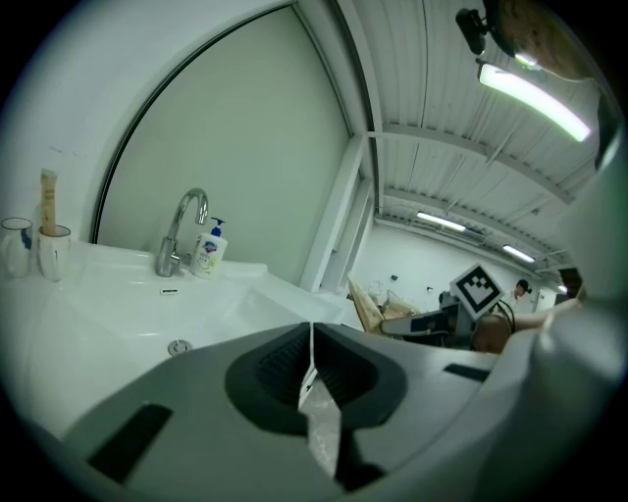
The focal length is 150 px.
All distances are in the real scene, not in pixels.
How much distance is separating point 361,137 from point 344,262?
184.3 centimetres

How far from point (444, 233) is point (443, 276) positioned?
48.21 inches

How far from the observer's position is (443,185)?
7.015 ft

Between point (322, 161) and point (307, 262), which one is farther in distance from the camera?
point (307, 262)

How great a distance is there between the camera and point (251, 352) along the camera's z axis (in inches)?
2.40

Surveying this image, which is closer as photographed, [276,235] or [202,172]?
[202,172]

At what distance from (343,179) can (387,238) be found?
3.11 meters

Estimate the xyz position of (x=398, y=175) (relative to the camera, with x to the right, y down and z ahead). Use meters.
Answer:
(1.669, -1.474, 2.490)

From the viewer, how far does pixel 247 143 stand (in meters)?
0.59

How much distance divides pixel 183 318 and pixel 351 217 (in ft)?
8.22

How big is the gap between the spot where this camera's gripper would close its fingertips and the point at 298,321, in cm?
40.5

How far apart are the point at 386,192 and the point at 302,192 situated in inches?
105.84

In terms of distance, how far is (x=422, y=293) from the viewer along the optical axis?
11.771 ft

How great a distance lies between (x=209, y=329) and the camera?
371 mm

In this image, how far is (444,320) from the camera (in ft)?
0.52

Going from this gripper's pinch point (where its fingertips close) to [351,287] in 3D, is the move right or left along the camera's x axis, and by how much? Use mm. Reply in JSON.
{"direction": "right", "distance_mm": 61}

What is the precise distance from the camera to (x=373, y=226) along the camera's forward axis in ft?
13.81

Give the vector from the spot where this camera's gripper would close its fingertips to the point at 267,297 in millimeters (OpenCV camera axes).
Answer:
(-181, 122, 416)

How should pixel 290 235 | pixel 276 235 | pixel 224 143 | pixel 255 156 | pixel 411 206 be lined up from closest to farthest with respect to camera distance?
pixel 224 143, pixel 255 156, pixel 276 235, pixel 290 235, pixel 411 206

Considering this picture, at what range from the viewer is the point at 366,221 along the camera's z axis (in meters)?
3.15

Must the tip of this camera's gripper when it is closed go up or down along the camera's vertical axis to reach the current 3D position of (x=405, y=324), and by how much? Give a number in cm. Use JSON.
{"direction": "down", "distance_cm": 5.6}

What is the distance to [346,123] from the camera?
140.7 cm

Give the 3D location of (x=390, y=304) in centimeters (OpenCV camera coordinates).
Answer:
(113.1, 79.8, 198.4)

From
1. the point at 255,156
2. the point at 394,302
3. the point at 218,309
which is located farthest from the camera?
the point at 394,302

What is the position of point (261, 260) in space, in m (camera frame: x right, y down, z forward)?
(-0.349, 0.064, 0.954)

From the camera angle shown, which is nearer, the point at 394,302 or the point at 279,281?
the point at 279,281

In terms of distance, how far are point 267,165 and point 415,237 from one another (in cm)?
448.0
